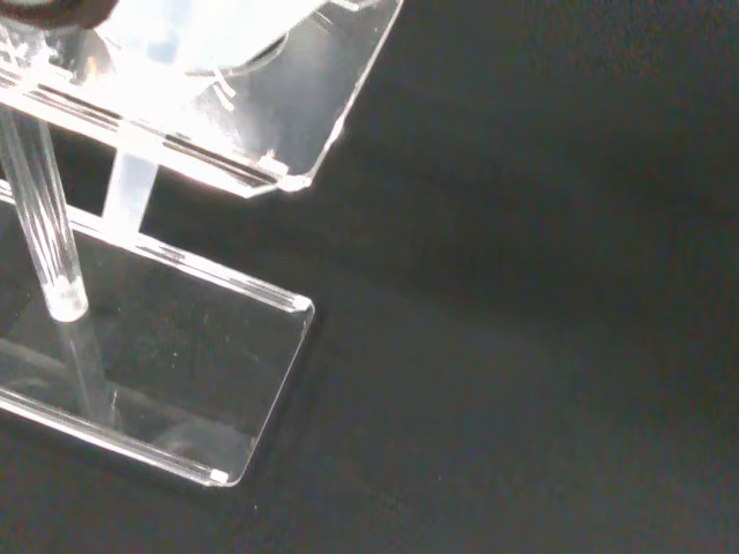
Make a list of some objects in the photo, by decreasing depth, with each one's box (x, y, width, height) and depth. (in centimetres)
clear acrylic rack: [0, 0, 402, 487], 31.2 cm
clear plastic tube: [0, 104, 89, 218], 22.6 cm

